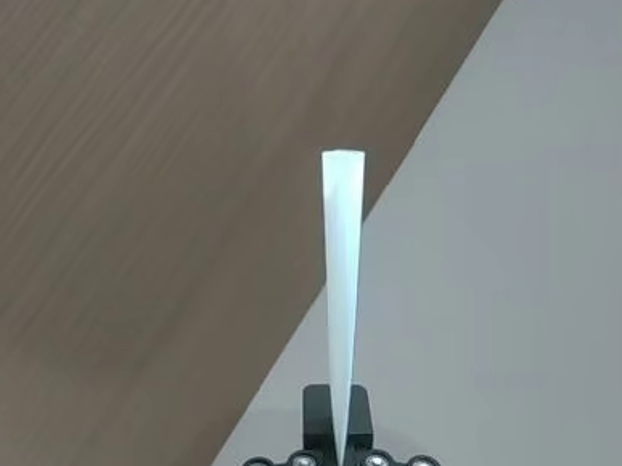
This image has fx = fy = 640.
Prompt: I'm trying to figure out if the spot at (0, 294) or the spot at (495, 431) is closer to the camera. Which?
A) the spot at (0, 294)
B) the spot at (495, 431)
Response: A

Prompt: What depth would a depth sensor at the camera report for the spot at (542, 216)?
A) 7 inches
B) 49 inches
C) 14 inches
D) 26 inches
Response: D

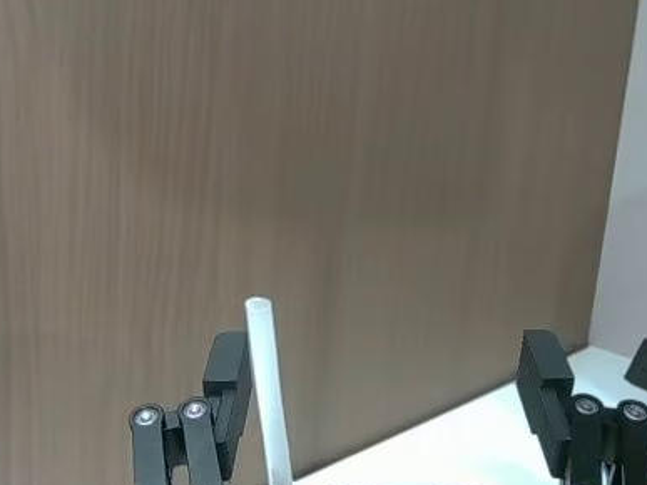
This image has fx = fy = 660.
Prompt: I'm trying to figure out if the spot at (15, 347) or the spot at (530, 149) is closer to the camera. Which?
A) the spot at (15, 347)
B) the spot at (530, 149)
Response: A

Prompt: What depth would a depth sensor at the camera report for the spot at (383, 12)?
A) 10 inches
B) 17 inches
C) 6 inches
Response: B

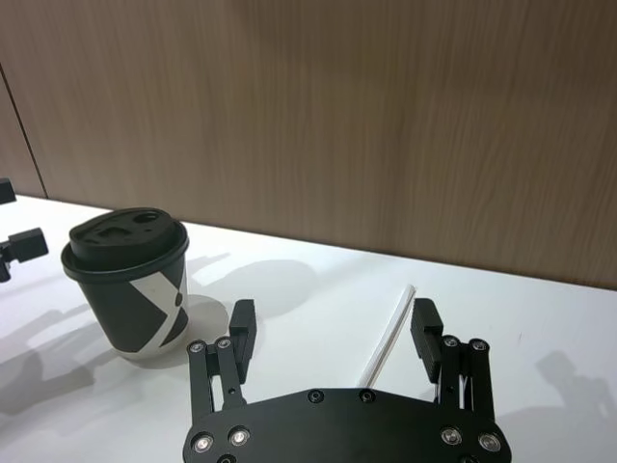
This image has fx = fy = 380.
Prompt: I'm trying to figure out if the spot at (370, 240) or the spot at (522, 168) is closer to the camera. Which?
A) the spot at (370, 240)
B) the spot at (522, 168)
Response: B

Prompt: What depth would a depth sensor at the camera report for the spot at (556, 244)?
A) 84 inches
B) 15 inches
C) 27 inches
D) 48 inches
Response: B

